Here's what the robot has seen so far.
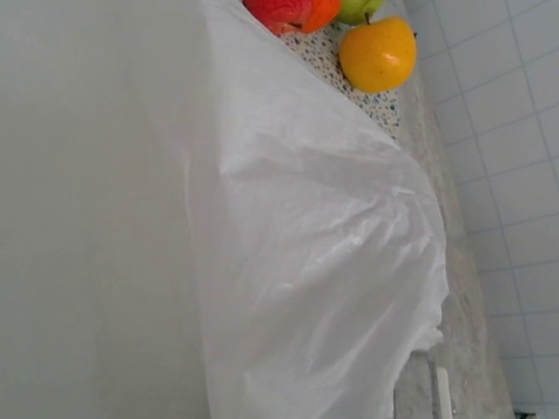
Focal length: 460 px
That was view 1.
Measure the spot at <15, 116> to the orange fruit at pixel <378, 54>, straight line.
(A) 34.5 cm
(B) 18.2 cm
A
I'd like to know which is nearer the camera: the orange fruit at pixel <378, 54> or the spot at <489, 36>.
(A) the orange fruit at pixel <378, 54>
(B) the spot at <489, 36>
A
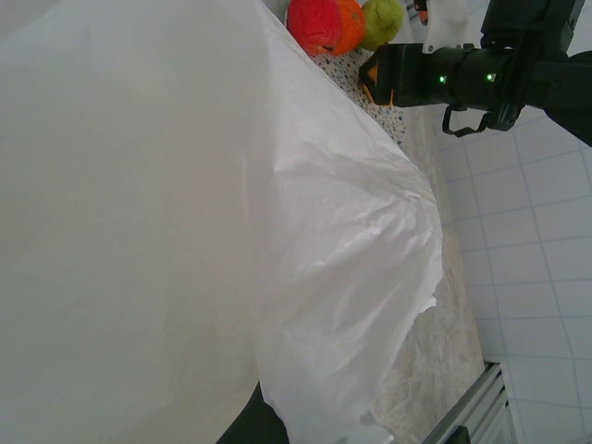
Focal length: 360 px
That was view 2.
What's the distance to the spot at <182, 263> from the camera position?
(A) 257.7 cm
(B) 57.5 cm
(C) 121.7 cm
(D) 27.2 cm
D
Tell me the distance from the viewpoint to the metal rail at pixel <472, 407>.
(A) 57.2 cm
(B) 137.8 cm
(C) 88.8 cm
A
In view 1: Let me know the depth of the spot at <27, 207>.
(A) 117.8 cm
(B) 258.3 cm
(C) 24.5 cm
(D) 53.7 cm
C
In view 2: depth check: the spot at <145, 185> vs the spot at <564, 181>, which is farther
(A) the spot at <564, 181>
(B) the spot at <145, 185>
A
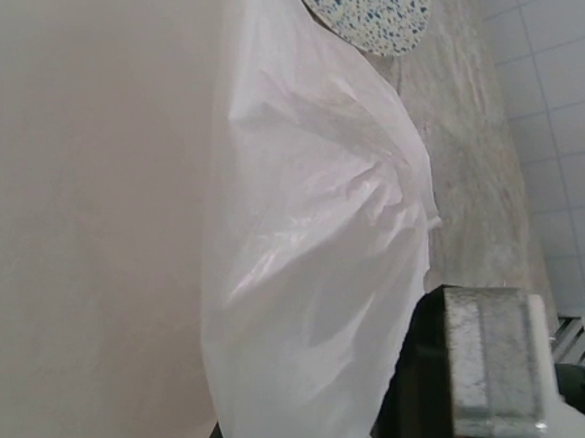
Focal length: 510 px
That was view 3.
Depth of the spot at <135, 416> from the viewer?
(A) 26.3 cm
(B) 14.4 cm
A
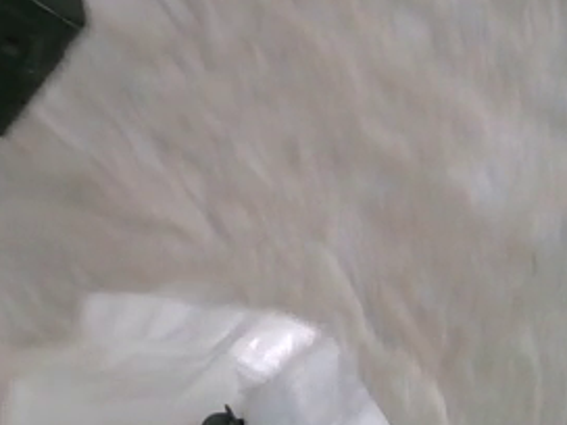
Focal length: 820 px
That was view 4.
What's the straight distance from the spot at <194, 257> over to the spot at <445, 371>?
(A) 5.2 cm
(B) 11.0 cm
B
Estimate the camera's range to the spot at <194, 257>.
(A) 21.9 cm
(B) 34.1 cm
B
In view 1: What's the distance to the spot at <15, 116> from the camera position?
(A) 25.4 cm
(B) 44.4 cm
A
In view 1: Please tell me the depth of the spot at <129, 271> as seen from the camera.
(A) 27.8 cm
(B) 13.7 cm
A
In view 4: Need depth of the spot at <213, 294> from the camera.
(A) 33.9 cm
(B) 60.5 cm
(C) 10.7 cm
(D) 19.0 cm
A
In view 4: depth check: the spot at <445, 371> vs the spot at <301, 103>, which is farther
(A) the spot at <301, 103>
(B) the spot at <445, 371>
A
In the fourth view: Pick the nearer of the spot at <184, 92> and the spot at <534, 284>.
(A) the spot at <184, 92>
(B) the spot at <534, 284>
B
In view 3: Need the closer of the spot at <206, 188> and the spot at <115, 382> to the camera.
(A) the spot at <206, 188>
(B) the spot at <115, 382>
B
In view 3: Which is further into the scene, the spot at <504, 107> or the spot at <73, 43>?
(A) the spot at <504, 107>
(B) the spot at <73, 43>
A
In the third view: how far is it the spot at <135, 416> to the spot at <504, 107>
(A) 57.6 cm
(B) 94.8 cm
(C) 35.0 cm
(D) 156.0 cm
A
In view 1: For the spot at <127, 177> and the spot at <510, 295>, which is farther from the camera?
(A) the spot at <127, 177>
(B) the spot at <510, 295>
B
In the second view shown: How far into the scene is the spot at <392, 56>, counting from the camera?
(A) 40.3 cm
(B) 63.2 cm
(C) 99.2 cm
A
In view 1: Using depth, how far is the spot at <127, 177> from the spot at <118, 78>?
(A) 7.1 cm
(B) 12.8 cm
A
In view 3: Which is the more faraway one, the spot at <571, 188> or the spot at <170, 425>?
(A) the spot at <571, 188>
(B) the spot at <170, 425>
A
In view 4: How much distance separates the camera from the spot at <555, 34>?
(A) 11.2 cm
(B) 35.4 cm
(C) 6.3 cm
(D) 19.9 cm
B
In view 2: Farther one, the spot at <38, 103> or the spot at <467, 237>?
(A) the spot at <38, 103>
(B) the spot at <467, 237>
B
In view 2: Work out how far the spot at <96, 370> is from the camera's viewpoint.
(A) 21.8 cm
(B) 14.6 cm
A
